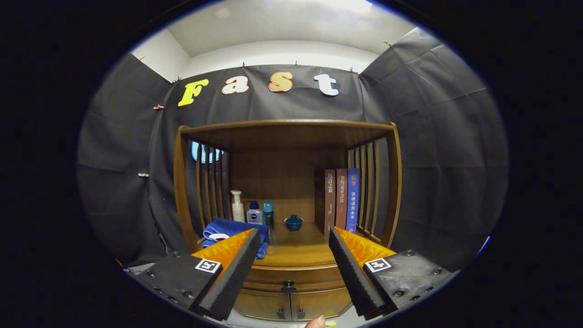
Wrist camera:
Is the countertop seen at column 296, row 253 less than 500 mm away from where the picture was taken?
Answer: yes
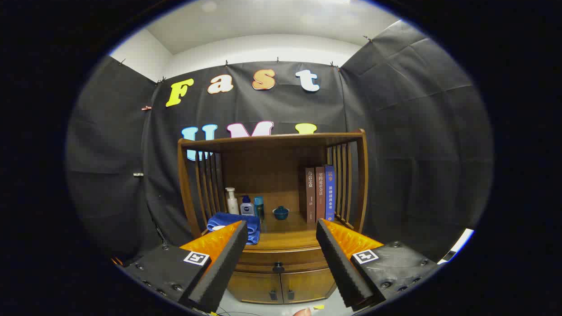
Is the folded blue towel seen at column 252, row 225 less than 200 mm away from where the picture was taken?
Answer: no
